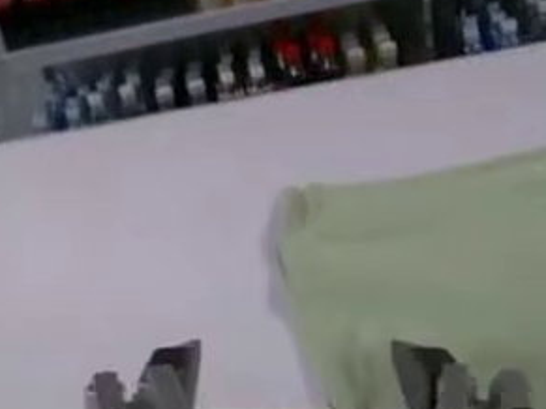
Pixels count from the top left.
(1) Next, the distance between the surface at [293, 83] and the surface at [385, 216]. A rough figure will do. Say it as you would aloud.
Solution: Thirty-nine inches
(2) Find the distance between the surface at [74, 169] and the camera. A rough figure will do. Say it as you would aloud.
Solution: Twenty-three inches
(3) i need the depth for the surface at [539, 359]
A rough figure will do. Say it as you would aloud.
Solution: Twelve inches
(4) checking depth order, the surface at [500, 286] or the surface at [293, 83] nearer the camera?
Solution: The surface at [500, 286]
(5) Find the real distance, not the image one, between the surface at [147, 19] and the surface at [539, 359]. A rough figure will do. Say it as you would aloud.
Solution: Forty-five inches
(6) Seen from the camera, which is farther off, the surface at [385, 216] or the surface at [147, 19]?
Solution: The surface at [147, 19]
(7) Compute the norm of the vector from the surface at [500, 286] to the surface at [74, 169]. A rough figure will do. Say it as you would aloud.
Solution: Sixteen inches
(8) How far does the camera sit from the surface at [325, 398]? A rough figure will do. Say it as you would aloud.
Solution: Thirteen inches
